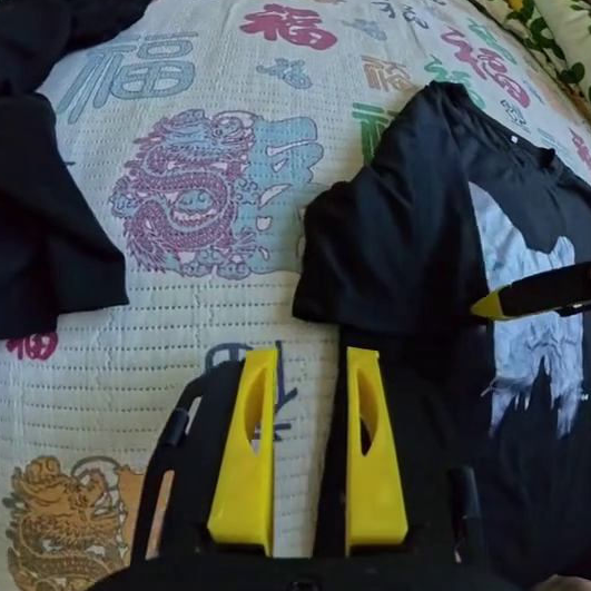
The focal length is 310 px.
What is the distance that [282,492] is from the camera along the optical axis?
215 mm

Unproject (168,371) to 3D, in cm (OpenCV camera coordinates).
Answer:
(-10.0, 5.6, 22.9)

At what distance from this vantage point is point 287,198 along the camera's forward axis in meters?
0.289

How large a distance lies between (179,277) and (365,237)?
0.521ft

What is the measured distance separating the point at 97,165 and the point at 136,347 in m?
0.189

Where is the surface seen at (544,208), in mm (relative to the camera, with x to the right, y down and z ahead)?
(380, -150, 385)

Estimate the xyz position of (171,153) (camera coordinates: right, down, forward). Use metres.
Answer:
(-0.120, -0.142, 0.281)

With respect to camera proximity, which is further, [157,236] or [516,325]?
[516,325]

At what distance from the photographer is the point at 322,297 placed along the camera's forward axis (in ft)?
0.826

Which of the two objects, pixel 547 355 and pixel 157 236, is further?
pixel 547 355

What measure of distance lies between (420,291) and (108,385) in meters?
0.282

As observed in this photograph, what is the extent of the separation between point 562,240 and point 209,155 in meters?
0.504

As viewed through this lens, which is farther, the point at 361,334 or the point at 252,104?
the point at 252,104

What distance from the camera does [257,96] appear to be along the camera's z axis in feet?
1.058

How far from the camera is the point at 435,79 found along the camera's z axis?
416 mm

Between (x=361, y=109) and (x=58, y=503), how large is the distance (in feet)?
1.674

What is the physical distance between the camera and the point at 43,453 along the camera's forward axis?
187 mm

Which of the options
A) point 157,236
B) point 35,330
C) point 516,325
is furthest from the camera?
point 516,325

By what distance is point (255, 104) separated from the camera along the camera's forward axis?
0.318 metres

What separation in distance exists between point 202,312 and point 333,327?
0.359 feet

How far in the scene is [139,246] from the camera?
25.1cm

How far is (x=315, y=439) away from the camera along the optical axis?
0.233 metres

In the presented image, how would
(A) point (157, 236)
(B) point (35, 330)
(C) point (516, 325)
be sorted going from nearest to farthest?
(B) point (35, 330)
(A) point (157, 236)
(C) point (516, 325)
